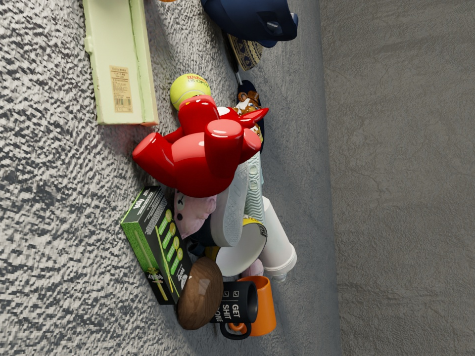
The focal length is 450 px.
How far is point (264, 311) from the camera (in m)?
0.872
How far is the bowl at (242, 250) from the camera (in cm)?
81.3
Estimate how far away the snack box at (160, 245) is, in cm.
62.5
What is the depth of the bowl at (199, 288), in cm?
71.7
